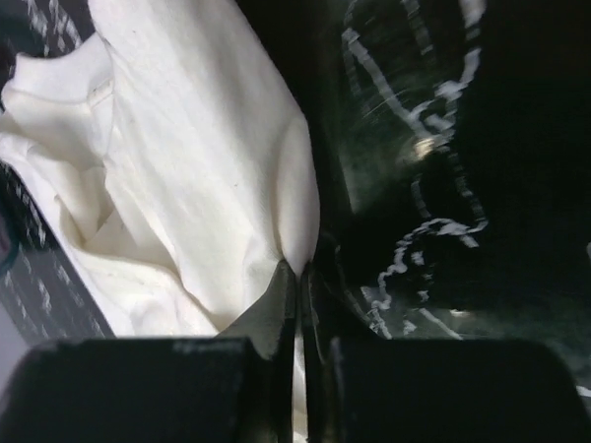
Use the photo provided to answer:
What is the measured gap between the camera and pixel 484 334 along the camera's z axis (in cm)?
11.7

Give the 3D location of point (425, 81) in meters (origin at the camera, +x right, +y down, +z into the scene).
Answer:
(0.033, -0.036, 0.097)

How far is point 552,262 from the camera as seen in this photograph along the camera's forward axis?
0.097 m

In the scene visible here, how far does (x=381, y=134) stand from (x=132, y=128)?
0.098 m

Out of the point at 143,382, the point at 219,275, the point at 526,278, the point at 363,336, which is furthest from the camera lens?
the point at 219,275

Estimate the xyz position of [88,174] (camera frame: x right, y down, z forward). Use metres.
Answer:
(-0.107, -0.024, 0.199)

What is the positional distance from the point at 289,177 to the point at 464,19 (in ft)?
0.215

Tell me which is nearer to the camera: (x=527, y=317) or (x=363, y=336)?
(x=363, y=336)

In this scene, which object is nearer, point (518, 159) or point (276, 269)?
point (518, 159)

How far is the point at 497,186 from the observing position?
9.7 cm

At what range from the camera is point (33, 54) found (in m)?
0.207

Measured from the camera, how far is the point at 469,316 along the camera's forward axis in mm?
118

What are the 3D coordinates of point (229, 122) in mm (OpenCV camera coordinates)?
(-21, -31, 121)

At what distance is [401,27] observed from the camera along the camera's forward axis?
9.5 centimetres

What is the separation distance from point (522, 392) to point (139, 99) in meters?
0.146

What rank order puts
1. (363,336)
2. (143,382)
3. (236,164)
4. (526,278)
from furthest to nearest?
(236,164), (526,278), (363,336), (143,382)

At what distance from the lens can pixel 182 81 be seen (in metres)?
0.123

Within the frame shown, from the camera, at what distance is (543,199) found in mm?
92

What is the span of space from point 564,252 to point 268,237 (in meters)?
0.085

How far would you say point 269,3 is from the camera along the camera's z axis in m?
0.113

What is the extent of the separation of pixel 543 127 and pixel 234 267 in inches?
4.39

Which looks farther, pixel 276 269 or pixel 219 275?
pixel 219 275
